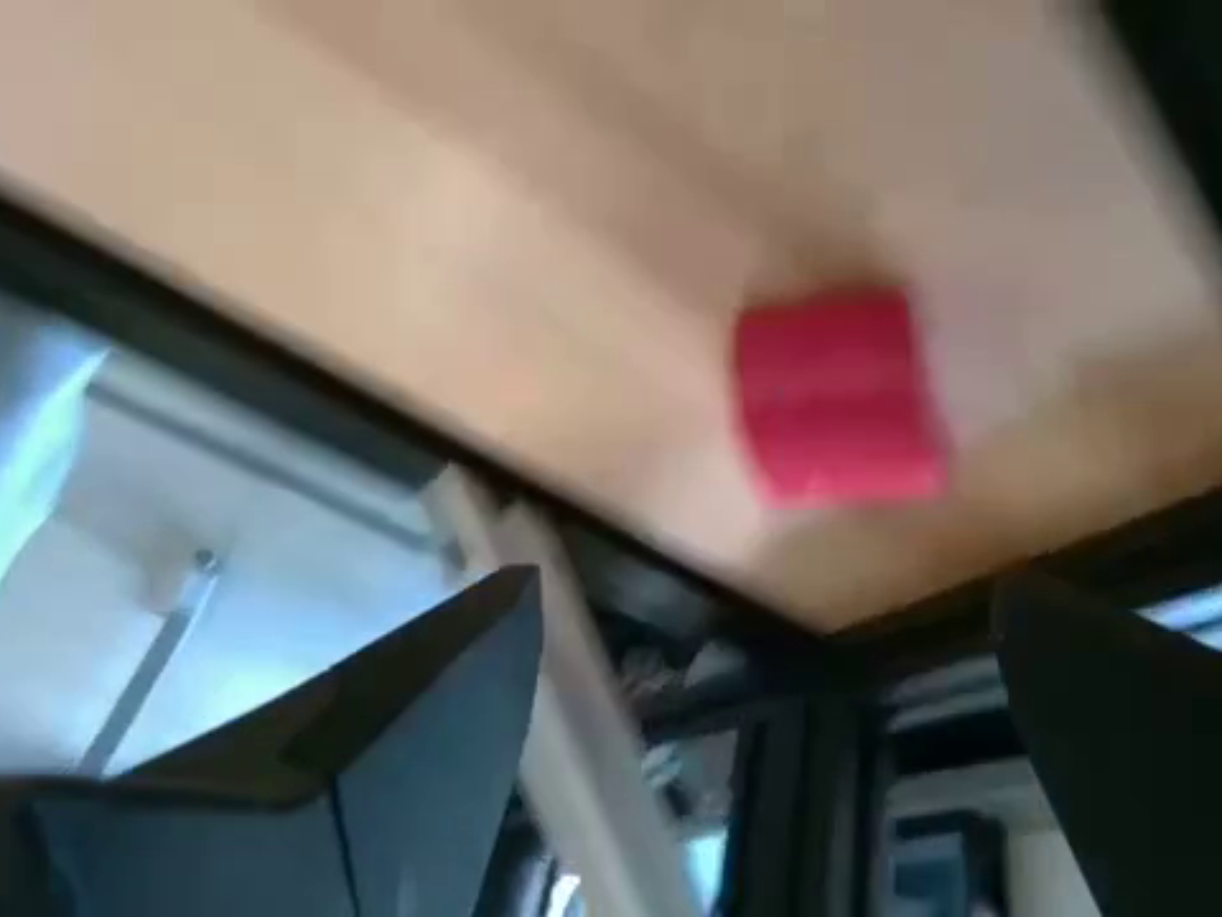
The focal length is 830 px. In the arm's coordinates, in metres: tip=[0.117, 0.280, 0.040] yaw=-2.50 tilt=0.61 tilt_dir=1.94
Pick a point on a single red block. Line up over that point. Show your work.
Single red block: at (836, 393)
Going straight down, the gripper lands at: (807, 396)
Offset right in the picture ~ 0.004 m
Offset up in the picture ~ 0.001 m
Picture right, in the arm's axes = (cos(yaw), sin(yaw)) = (cos(-2.50), sin(-2.50)) = (-0.801, -0.598)
Picture up, in the arm's axes = (-sin(yaw), cos(yaw)) = (0.598, -0.801)
Move = offset right * picture right + offset up * picture up = 0.004 * (-0.801, -0.598) + 0.001 * (0.598, -0.801) = (-0.003, -0.003) m
Goal = tip + move = (0.117, 0.280) + (-0.003, -0.003) = (0.114, 0.277) m
Distance to move = sqrt((-0.003)**2 + (-0.003)**2) = 0.004 m
Lined up before moving (within 0.02 m)? 0.004 < 0.02, so yes
